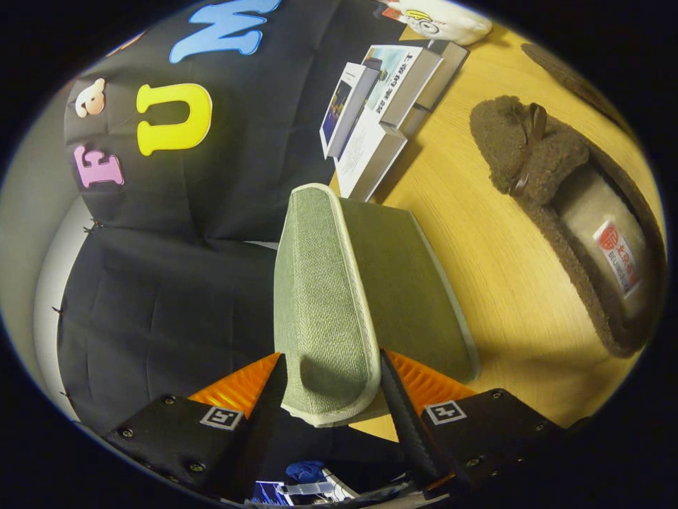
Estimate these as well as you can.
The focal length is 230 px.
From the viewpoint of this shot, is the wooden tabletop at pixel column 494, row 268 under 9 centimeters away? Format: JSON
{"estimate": false}

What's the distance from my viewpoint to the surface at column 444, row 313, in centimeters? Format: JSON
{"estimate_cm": 20.1}

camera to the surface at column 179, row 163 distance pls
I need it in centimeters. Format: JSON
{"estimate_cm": 64.6}

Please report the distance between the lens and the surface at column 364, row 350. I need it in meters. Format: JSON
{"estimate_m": 0.129}

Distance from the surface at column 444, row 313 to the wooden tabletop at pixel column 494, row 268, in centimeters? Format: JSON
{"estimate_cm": 6.9}

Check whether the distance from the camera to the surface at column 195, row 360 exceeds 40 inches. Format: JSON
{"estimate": false}

